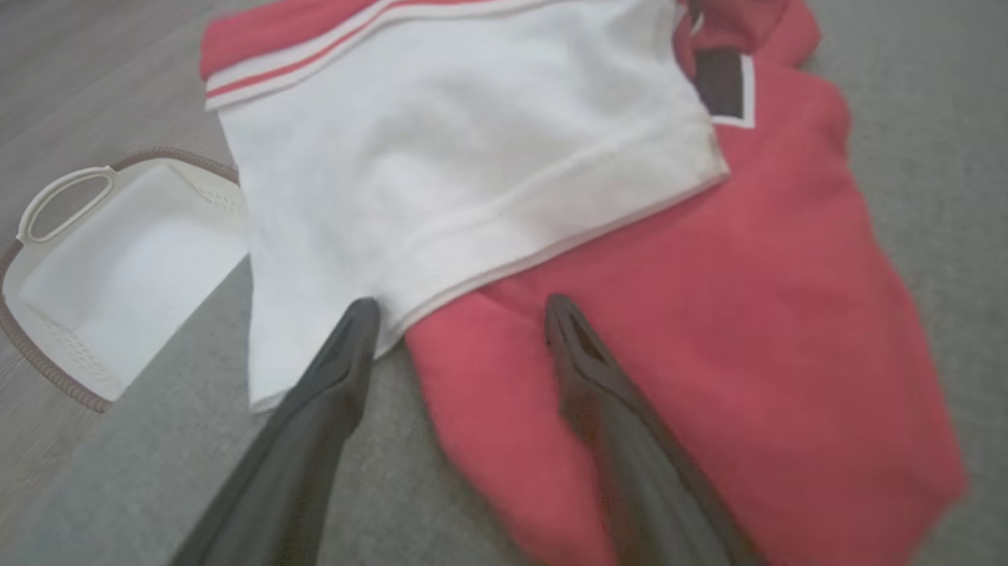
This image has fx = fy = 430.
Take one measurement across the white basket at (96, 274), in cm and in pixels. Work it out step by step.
Physical size ≈ 24.2 cm
Edge pixels: (24, 354), (202, 158)
Size in the image = sqrt((202 - 24)^2 + (354 - 158)^2) = 265 px
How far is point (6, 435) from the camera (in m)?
0.480
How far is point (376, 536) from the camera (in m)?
0.084
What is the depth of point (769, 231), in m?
0.079
